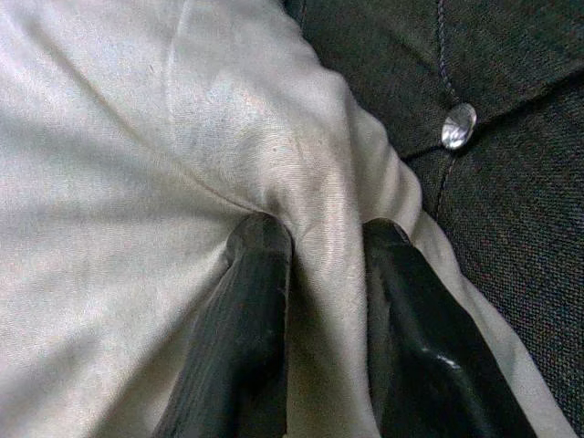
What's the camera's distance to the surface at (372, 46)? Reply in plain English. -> The surface at (372, 46) has a depth from the camera of 21.7 cm.
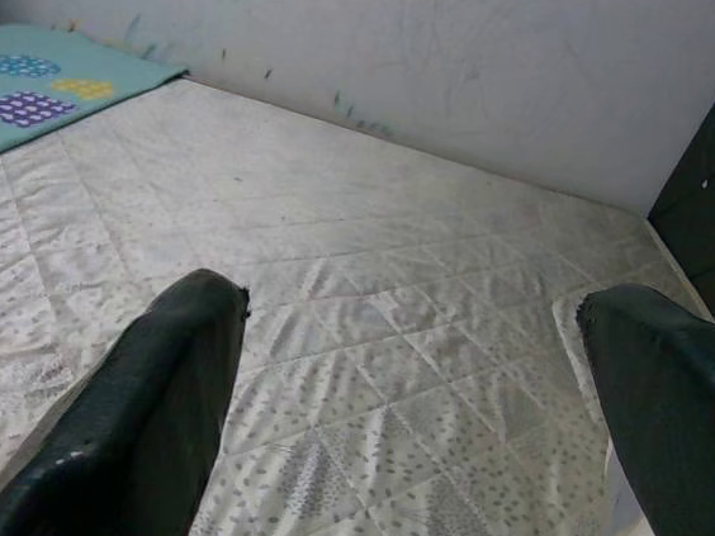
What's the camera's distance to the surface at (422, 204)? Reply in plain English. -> The surface at (422, 204) has a depth from the camera of 105.7 cm.
